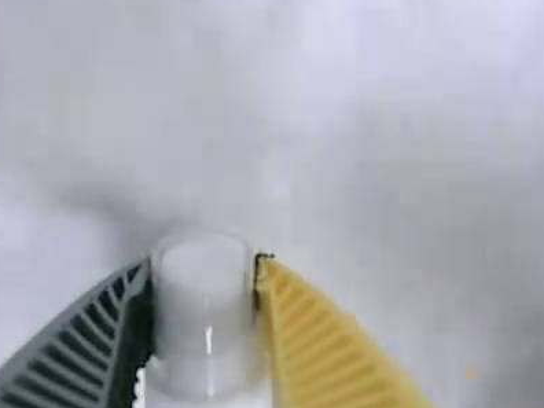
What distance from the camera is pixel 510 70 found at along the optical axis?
0.15m

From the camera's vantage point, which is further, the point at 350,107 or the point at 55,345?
the point at 350,107

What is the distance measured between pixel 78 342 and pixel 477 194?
0.10 metres

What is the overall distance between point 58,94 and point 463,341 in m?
0.12

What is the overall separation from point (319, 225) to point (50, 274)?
0.07 meters

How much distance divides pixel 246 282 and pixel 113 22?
0.211 feet

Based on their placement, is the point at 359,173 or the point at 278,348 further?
the point at 359,173

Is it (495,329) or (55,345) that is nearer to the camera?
(55,345)

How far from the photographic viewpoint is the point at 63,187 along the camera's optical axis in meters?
0.14

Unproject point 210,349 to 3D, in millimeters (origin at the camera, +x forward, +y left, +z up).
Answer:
(119, 12, -28)

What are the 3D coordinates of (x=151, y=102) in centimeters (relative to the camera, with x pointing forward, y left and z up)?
(14.0, 2.8, 2.3)

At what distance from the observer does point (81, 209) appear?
0.473ft

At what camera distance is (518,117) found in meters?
0.15

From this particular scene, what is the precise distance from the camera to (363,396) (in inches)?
3.76

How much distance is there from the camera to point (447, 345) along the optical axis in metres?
0.17

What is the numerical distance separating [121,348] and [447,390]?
0.10 m

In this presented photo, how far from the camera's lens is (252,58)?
14.1 centimetres

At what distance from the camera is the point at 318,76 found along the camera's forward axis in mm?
144

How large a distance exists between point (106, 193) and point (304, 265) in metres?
0.05

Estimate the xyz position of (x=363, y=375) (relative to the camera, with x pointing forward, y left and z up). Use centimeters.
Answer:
(9.9, -1.4, -2.7)

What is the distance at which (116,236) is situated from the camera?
14.7 cm
